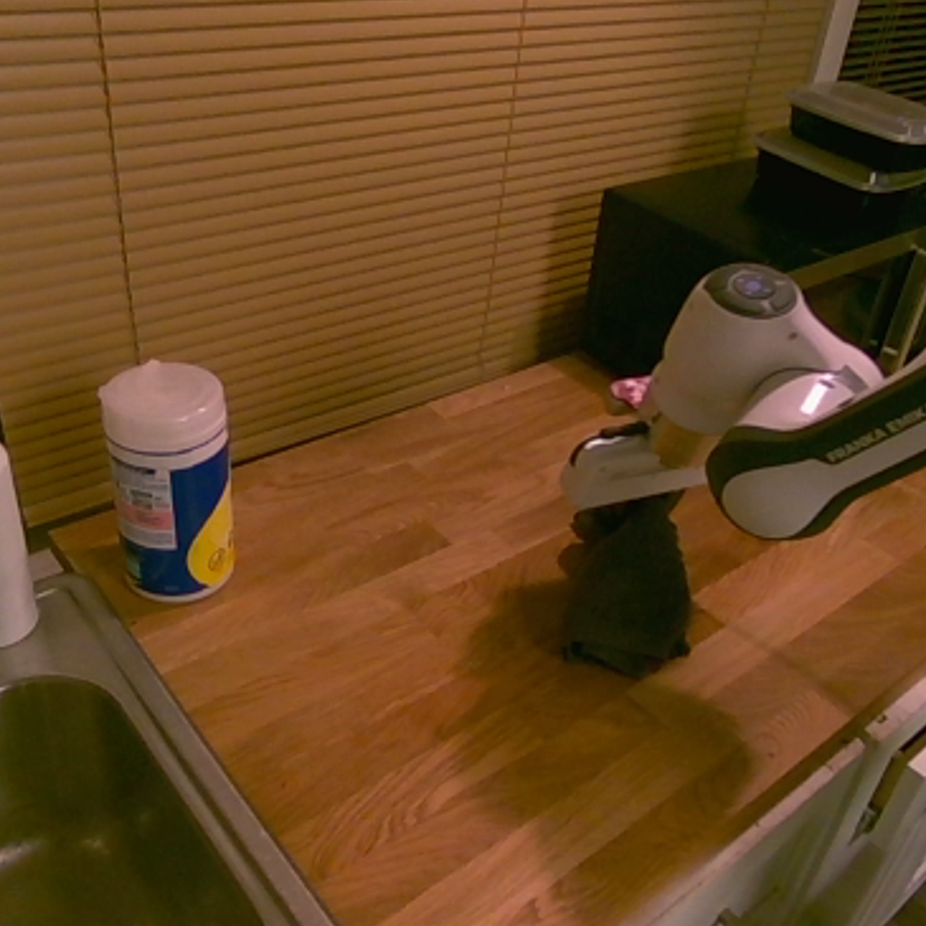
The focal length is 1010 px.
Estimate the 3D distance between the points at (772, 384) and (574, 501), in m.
0.21
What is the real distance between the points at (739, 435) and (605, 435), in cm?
14.9
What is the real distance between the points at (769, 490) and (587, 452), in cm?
19.6
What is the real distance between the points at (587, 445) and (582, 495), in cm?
5.7
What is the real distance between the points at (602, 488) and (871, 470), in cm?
27.3
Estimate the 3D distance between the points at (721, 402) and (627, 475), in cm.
13.2
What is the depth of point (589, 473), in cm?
88.0
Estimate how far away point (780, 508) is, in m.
0.72
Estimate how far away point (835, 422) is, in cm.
67.4
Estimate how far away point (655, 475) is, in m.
0.92
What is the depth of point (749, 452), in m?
0.72
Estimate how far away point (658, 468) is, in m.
0.91
